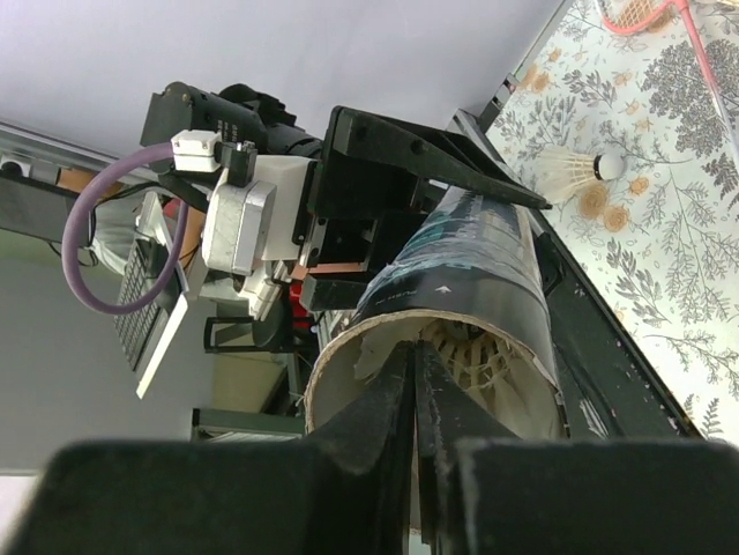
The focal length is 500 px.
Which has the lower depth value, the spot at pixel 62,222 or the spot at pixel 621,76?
The spot at pixel 621,76.

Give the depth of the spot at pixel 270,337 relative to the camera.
Around 196.4 centimeters.

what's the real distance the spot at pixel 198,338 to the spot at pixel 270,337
Around 67.5 centimeters.

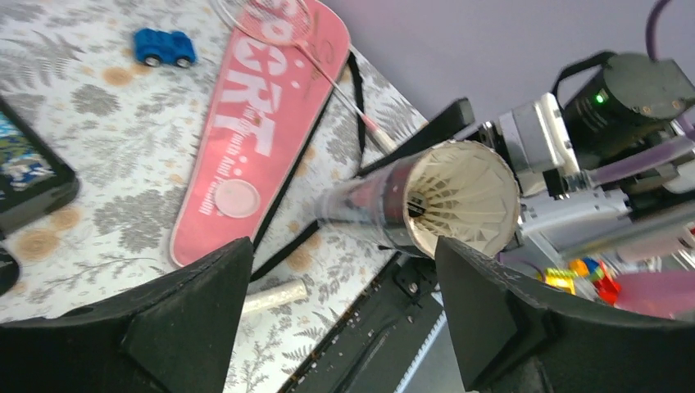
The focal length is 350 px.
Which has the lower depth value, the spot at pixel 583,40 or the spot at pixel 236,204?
The spot at pixel 236,204.

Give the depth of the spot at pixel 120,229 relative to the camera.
Around 46.3 centimeters.

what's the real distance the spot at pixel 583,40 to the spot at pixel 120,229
Around 79.6 centimeters.

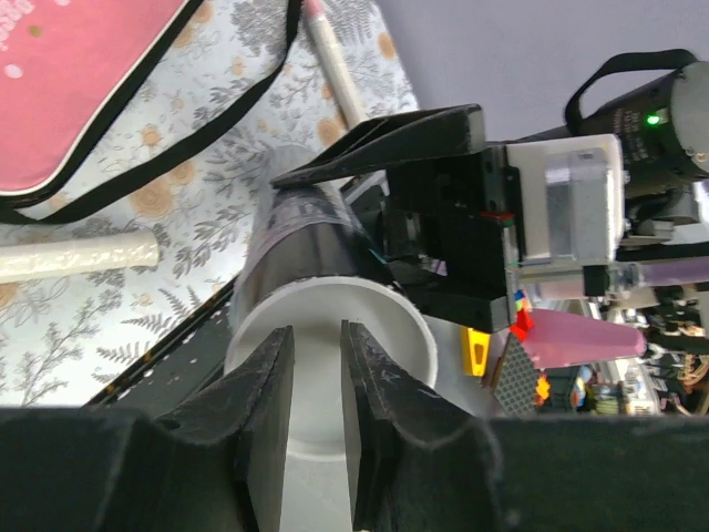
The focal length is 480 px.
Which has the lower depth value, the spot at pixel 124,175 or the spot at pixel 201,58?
The spot at pixel 124,175.

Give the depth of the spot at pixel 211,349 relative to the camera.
Around 44.0 centimeters.

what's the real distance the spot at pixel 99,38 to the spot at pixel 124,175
Around 11.2 centimeters.

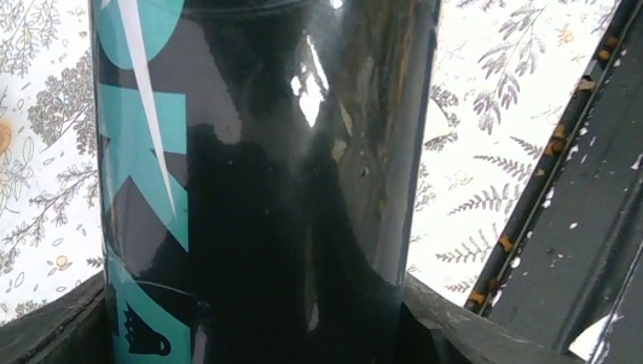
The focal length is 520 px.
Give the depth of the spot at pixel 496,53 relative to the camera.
Around 37.9 centimeters.

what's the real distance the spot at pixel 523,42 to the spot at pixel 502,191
Around 11.1 centimeters.

